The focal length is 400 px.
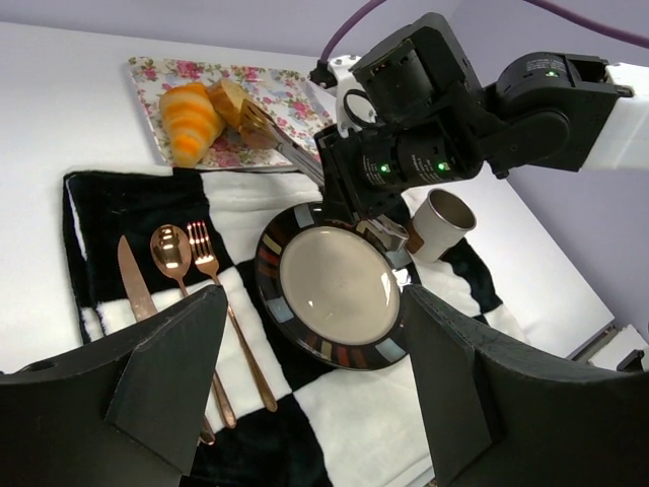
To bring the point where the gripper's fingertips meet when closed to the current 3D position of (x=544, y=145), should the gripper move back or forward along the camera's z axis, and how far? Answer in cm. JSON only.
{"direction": "forward", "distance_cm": 11.5}

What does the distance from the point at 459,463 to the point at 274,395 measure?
0.317m

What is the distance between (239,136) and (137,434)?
1.726 feet

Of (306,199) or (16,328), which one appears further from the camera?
(306,199)

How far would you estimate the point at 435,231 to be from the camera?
1.731 feet

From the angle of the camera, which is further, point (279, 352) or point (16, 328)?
point (279, 352)

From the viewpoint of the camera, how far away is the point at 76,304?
348mm

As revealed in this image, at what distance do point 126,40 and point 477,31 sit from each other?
697mm

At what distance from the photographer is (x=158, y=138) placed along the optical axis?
1.615 feet

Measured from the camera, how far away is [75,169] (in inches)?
16.63

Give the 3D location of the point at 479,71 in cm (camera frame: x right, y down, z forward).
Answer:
(33.4, -39.0, 86.5)

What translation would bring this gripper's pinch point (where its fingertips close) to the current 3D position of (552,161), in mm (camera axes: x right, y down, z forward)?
(165, -78, 130)

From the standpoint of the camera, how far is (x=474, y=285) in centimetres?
57.4

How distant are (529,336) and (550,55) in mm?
444

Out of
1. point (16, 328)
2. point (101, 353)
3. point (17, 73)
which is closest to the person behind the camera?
point (101, 353)

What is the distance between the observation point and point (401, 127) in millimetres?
303

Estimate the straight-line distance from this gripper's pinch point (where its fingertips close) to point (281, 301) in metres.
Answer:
0.280

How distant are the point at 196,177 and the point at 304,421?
29.6 cm

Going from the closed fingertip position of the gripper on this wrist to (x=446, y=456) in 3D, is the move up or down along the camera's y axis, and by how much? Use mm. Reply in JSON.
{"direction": "down", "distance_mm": 34}

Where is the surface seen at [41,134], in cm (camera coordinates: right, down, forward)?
(-31.5, -12.6, 43.2)

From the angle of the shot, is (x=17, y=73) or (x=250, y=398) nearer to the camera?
(x=250, y=398)

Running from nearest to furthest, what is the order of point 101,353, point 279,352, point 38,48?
point 101,353, point 279,352, point 38,48

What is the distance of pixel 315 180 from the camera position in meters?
0.453

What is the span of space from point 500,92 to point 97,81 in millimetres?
491

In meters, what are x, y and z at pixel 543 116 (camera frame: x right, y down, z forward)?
(0.138, -0.085, 0.251)

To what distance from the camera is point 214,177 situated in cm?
47.4

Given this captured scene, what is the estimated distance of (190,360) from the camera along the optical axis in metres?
0.110
